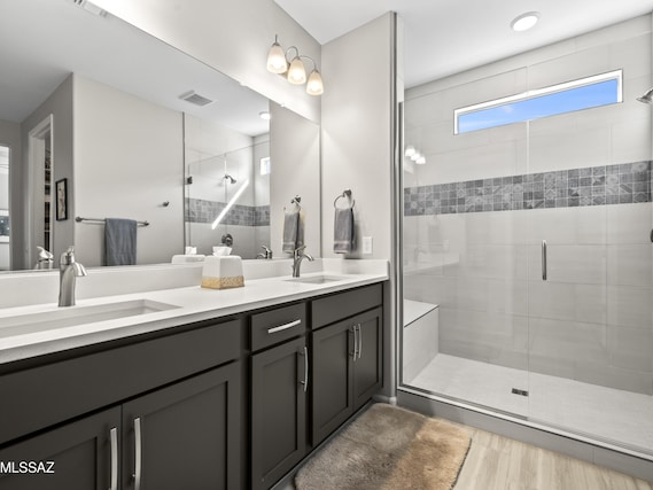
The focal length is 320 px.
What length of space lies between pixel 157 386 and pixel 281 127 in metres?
1.79

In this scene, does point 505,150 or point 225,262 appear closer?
point 225,262

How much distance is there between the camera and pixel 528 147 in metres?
2.25

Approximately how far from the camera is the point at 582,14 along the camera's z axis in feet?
7.18

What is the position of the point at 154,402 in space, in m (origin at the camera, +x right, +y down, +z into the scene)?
(-0.46, 0.42, 0.86)

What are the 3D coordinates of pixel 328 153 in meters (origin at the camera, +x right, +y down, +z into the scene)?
(0.01, -0.70, 2.47)

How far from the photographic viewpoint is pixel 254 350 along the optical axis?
1.17 metres

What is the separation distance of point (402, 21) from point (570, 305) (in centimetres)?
225

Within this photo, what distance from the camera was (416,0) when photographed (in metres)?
2.08

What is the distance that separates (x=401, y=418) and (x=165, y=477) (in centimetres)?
143

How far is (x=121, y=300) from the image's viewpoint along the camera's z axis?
3.93ft

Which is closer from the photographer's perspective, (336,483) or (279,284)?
(336,483)

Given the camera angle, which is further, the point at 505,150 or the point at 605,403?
the point at 505,150

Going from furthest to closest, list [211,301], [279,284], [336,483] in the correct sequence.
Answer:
[279,284] > [336,483] > [211,301]

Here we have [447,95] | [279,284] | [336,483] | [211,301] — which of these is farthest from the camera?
[447,95]

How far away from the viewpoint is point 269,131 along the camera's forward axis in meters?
2.11

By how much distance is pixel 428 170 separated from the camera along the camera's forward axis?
2.56 m

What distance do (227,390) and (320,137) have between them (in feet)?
6.53

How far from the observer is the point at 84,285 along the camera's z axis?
1.25 metres

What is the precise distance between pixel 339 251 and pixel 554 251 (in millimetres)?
1427

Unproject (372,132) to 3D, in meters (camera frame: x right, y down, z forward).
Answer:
(0.32, -0.78, 2.26)

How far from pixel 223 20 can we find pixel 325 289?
1.60m

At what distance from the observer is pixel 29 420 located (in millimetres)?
659
